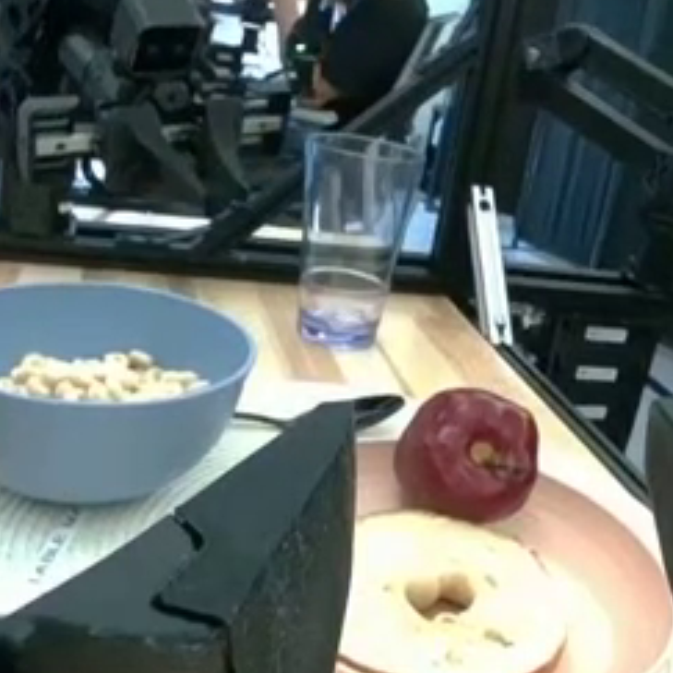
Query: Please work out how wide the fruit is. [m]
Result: 0.064
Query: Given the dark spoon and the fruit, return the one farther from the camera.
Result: dark spoon
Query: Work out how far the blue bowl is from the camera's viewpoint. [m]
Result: 0.373
